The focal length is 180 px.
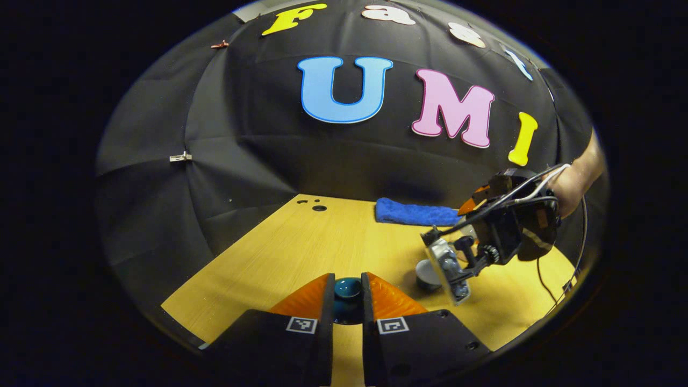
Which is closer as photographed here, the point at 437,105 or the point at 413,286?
the point at 413,286

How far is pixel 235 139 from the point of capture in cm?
61.7

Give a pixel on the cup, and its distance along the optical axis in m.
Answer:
(427, 274), 0.266 m

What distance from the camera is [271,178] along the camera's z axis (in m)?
0.752

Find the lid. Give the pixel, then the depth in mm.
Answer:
(347, 287), 121 mm

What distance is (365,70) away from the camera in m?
0.461

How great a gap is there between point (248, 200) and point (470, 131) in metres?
1.025

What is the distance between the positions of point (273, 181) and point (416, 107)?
2.301 ft

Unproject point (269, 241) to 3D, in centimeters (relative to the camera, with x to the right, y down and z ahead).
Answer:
(-21.0, 13.3, 41.9)

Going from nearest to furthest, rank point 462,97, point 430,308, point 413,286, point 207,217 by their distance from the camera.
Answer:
point 430,308
point 413,286
point 462,97
point 207,217

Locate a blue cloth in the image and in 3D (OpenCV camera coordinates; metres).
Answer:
(416,212), at (0.274, 0.067, 0.657)

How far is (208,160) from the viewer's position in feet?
1.783

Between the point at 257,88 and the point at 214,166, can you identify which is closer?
the point at 257,88

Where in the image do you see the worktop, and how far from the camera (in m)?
(279, 252), 0.377 m

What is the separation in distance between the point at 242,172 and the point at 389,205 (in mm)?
672

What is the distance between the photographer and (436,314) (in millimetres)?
63

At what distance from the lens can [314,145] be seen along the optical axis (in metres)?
0.645

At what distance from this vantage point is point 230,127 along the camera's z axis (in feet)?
1.895

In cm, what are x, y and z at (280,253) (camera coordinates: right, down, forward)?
(-16.0, 15.1, 37.5)

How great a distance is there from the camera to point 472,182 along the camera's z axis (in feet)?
2.067

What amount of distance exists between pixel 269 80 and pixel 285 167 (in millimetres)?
451
